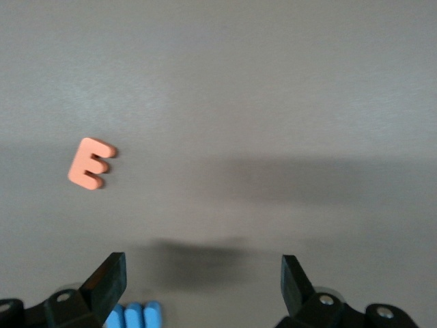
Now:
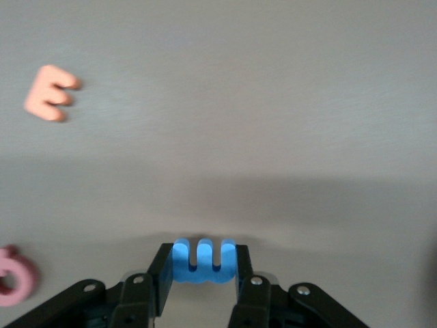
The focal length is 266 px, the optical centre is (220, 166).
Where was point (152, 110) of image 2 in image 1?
[183, 173]
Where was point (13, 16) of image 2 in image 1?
[55, 94]
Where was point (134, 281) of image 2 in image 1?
on the gripper
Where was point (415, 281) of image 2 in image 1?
out of view
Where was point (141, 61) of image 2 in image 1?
[171, 128]
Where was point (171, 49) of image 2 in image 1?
[198, 116]
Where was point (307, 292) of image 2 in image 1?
on the gripper
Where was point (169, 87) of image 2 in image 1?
[198, 152]
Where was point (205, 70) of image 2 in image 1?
[231, 134]
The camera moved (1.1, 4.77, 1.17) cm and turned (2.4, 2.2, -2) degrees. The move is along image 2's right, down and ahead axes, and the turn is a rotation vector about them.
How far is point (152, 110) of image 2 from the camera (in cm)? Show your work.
Match in image 1: (183, 173)
Lens distortion: small
Corrected for the turn = (183, 173) rotated by (-2.4, -2.2, 2) degrees = (172, 183)
Shift in y = 183 - 110 = 73 px
Pixels from centre = 183 - 166 = 17 px
Depth = (focal length × move down - pixels from centre × move ahead) / shift = (266 × 4.77 - 17 × 1.17) / 73 = (1268.82 - 19.89) / 73 = 1248.93 / 73 = 17.1 cm
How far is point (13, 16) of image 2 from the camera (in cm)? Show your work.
Match in image 1: (55, 94)
Lens distortion: small
Corrected for the turn = (55, 94) rotated by (-2.4, -2.2, 2) degrees = (45, 98)
Shift in y = 98 - 16 = 82 px
Pixels from centre = 98 - 166 = -68 px
Depth = (focal length × move down - pixels from centre × move ahead) / shift = (266 × 4.77 - (-68) × 1.17) / 82 = (1268.82 - (-79.56)) / 82 = 1348.38 / 82 = 16.4 cm
